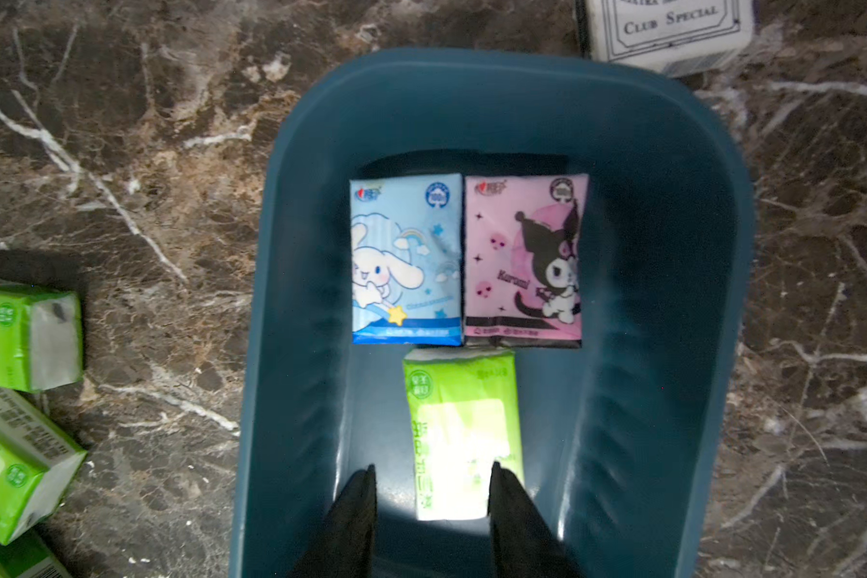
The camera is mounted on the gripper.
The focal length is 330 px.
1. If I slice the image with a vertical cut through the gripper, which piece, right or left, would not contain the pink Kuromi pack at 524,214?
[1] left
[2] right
1
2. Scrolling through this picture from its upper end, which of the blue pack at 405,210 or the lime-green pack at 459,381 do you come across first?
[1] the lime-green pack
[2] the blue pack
2
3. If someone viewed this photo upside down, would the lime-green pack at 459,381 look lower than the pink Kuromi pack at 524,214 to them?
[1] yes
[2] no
2
